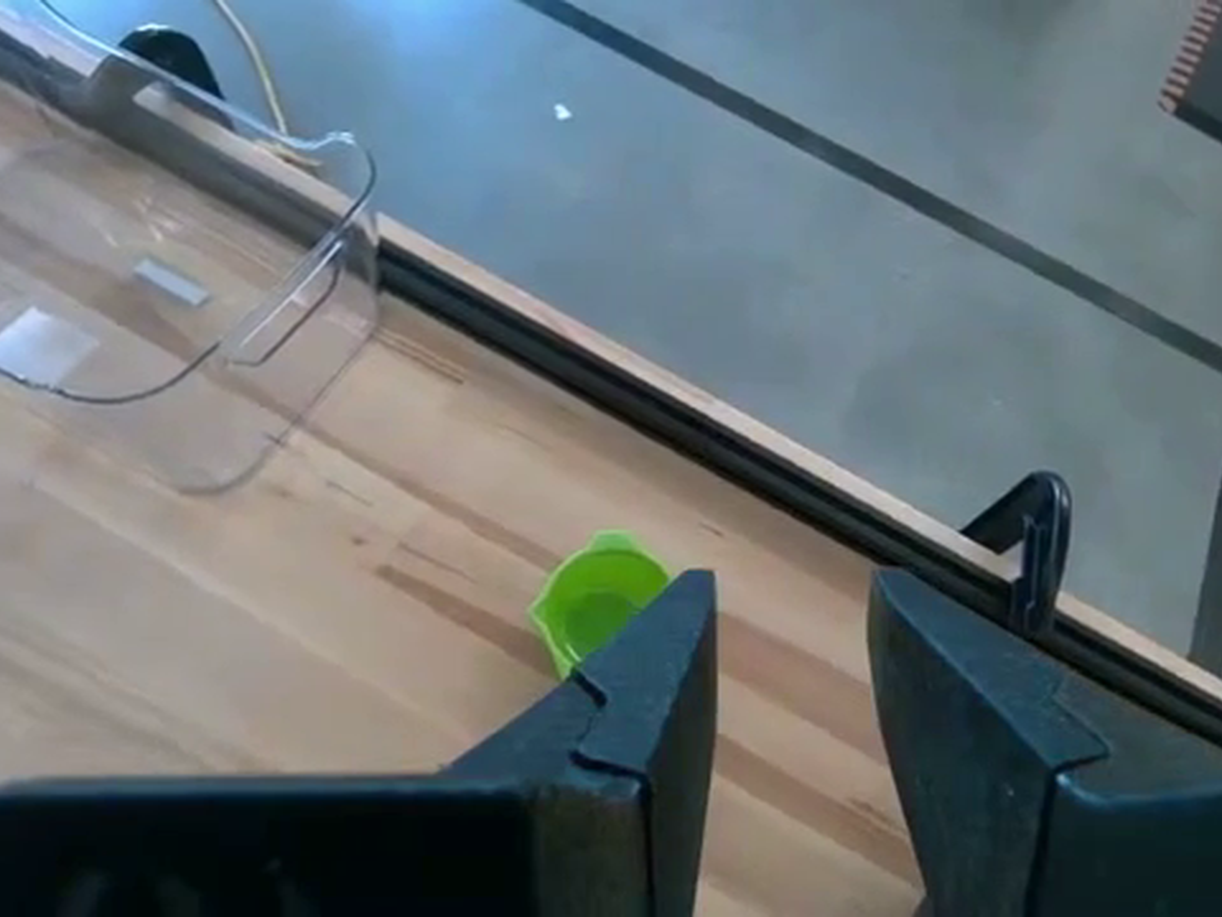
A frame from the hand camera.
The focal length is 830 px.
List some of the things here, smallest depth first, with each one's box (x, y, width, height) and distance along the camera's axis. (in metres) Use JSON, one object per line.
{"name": "green cup", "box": [530, 530, 140, 148], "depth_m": 0.400}
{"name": "black clamp", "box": [962, 471, 110, 166], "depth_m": 0.467}
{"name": "black clamp", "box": [64, 25, 170, 105], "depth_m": 0.475}

